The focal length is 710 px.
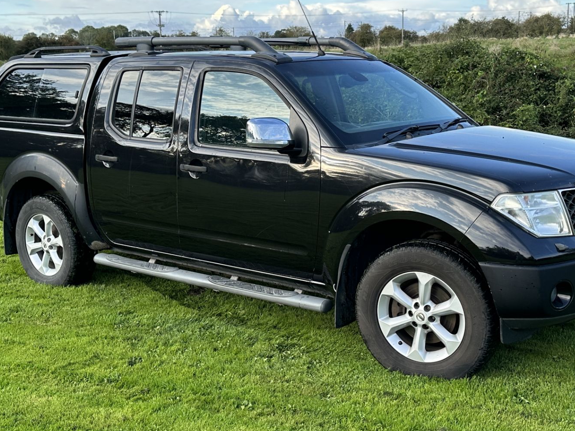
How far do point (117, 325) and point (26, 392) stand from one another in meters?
1.14

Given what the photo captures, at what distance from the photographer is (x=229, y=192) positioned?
478 centimetres

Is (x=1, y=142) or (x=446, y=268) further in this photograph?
(x=1, y=142)

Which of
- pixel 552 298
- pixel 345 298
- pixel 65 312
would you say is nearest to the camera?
pixel 552 298

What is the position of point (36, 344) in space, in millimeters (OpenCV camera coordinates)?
(-1711, 879, 4870)

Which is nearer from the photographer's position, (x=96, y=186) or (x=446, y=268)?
(x=446, y=268)

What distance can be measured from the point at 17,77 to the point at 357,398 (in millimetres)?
4281

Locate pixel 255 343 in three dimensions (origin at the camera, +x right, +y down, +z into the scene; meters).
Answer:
(-0.22, 0.87, 4.85)

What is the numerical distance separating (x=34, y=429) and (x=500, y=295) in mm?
2542

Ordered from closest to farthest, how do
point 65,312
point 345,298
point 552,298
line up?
point 552,298 < point 345,298 < point 65,312

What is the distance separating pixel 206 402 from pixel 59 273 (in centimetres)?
265

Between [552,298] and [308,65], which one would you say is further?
[308,65]

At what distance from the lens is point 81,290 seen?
599 centimetres

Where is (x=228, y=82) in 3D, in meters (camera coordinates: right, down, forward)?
(-0.41, -0.92, 4.91)

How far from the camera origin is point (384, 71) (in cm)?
544

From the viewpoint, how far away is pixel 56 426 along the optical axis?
3714 mm

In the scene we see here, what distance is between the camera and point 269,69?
15.5 ft

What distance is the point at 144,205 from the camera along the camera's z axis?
5288 mm

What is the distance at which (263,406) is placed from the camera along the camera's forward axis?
3.92 m

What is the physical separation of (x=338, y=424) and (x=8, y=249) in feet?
13.0

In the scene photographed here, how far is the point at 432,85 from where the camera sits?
758 inches

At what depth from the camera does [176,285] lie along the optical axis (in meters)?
6.18

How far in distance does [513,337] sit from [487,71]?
15784 millimetres
